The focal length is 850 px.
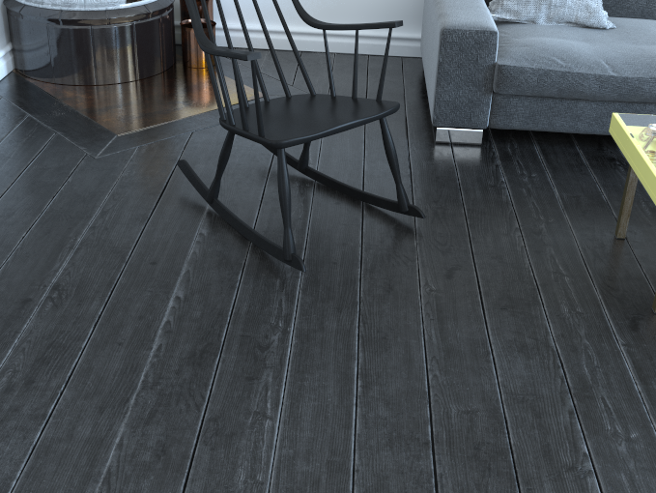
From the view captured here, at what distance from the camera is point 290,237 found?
8.15ft

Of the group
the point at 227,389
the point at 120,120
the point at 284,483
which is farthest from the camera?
the point at 120,120

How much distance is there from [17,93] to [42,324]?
1.78 m

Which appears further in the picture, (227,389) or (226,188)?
(226,188)

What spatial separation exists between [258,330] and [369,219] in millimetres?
699

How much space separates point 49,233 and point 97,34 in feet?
4.47

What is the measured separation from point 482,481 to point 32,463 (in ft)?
3.12

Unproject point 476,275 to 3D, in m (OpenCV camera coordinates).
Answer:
(0.45, 0.09, 2.56)

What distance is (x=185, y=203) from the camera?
2.88 m

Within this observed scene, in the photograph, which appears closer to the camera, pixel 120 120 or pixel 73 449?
pixel 73 449

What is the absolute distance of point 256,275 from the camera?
2502 mm

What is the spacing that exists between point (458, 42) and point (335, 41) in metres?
1.29

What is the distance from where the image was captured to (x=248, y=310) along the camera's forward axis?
2351mm

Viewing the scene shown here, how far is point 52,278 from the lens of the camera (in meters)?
2.46

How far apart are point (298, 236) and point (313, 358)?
0.62 m

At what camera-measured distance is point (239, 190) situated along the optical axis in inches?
117

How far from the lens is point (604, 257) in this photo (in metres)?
2.65

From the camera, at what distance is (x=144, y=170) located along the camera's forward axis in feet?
10.1

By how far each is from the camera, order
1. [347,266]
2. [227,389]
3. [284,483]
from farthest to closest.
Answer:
[347,266], [227,389], [284,483]

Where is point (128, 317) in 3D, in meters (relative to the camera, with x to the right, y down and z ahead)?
(-0.53, 0.19, 2.31)

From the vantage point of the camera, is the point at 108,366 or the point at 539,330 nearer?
the point at 108,366

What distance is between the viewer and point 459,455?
190 centimetres

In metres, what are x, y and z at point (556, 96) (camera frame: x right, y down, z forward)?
(0.88, -0.58, 3.22)
